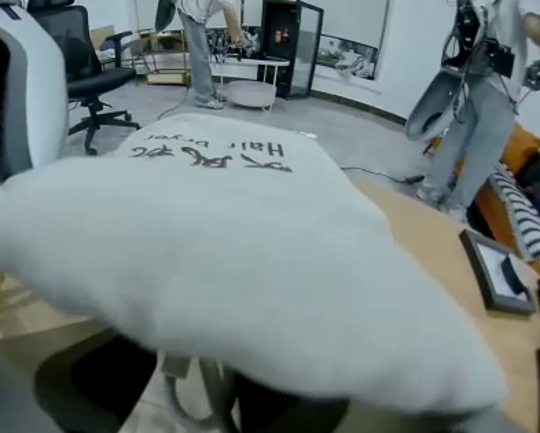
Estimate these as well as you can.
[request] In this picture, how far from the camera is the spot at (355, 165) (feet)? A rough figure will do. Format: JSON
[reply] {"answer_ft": 4}
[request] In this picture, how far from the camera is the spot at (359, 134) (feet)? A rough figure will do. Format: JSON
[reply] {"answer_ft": 6}
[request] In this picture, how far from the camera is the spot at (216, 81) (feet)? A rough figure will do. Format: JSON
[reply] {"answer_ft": 8}
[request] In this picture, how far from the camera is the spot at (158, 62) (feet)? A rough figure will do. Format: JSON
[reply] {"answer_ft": 7}
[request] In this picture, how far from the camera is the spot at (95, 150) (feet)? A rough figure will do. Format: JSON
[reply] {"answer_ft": 3}
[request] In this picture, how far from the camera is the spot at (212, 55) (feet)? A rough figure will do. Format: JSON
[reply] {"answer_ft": 7}
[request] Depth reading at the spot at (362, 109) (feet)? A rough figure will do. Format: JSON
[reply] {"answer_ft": 8}
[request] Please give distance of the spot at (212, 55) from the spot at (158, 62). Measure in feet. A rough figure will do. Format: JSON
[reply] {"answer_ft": 3}
